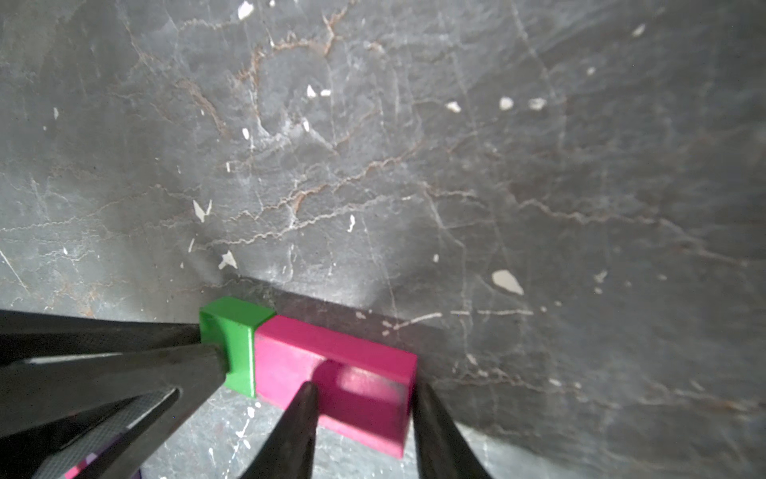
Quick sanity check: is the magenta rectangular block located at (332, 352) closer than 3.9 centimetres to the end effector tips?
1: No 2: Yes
2: Yes
